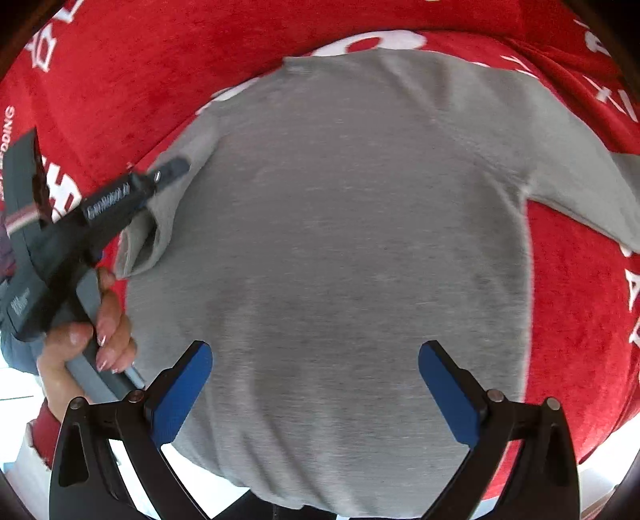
Question: Checking: how far is the point at (203, 205) from my camera right now?
1) 20.5 cm
2) 10.1 cm
3) 5.0 cm
Answer: 1

Question: Need the camera-distance difference: the point at (260, 418) minus the point at (109, 303).
1) 10.3 cm
2) 18.9 cm
3) 5.6 cm
4) 3.0 cm
Answer: 3

Question: From the camera, how far is the point at (342, 447)?
1) 8.6 cm
2) 13.7 cm
3) 5.4 cm
4) 21.8 cm
Answer: 2

Question: How far away does the point at (313, 465) sit from the point where this was shot?
1) 7.3 cm
2) 3.7 cm
3) 14.3 cm
Answer: 3

Question: Less than 30 cm from the camera: is that where the point at (219, 403) is?
1) Yes
2) No
Answer: 1

